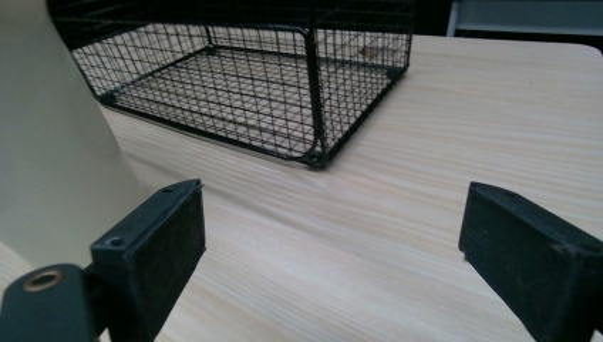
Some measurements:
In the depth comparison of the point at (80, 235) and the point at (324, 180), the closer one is the point at (80, 235).
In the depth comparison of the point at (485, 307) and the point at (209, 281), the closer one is the point at (485, 307).
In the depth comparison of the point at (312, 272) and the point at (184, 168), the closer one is the point at (312, 272).
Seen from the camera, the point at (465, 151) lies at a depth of 24.3 centimeters.
